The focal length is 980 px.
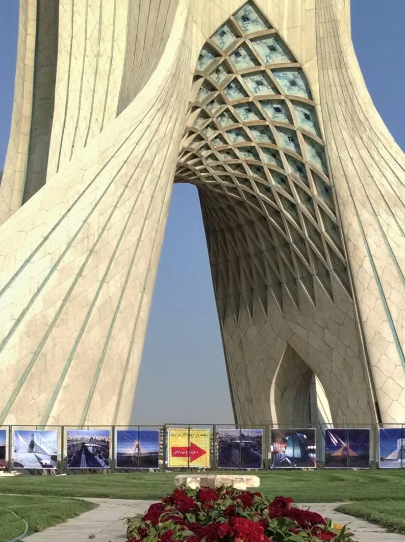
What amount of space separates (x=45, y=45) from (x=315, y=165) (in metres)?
9.74

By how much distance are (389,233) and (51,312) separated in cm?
1120

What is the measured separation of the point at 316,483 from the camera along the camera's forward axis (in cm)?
1908

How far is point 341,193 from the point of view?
30.5 m

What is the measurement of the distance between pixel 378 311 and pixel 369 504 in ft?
49.5

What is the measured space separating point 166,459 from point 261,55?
14.9 meters

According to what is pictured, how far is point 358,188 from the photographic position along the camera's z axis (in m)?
30.1

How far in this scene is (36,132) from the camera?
102 feet

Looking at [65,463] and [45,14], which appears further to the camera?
[45,14]

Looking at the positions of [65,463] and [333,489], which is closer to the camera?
[333,489]

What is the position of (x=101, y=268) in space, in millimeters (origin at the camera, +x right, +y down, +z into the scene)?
(-2521, -59, 24356)

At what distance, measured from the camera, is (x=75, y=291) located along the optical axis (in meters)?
23.5

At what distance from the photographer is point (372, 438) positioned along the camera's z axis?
26.1 meters

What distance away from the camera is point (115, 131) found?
84.7ft

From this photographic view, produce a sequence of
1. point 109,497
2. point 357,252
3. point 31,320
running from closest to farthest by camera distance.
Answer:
point 109,497 < point 31,320 < point 357,252

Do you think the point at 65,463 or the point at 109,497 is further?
the point at 65,463

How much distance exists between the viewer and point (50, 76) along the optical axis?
1251 inches

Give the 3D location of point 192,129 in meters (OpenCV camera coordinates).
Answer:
(-0.34, -4.61, 31.82)

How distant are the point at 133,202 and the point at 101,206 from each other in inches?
52.0

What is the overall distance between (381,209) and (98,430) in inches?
463

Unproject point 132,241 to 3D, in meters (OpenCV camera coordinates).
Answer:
(-1.84, -0.78, 25.58)

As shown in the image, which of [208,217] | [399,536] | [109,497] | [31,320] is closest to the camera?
[399,536]

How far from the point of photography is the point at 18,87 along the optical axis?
3145 centimetres
